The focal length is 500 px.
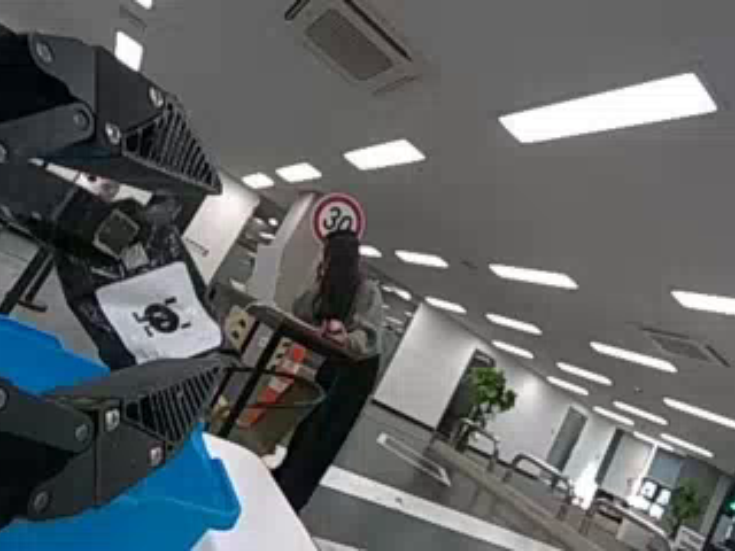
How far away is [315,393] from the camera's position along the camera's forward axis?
6.887 feet

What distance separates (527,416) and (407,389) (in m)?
1.547

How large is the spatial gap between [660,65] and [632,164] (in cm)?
76.5

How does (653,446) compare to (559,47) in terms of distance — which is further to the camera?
(653,446)

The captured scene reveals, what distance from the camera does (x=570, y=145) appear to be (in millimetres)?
2931

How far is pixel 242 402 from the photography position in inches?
67.99

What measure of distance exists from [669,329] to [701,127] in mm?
2802

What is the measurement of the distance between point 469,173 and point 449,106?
0.744 m

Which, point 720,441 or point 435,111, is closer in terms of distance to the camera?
point 435,111

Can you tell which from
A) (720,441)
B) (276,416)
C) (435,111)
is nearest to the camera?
(276,416)

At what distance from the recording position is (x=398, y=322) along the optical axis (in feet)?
21.382

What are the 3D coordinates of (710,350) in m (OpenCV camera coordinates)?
(3.175, 0.691, 4.474)

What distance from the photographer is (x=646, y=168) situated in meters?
2.771

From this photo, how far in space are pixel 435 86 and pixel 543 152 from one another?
31.49 inches

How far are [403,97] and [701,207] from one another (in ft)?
6.413

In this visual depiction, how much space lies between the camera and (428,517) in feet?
12.648

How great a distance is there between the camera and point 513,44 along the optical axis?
95.75 inches

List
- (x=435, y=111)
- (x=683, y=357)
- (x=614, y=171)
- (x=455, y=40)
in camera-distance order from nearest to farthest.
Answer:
(x=455, y=40)
(x=614, y=171)
(x=435, y=111)
(x=683, y=357)

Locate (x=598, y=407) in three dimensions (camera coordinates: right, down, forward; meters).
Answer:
(3.034, 1.737, 6.433)

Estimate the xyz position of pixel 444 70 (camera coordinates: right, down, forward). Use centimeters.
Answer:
(44.8, -119.3, 286.6)

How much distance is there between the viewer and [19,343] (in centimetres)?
56.0

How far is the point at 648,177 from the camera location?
2.828 m

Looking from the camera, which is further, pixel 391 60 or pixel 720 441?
pixel 720 441
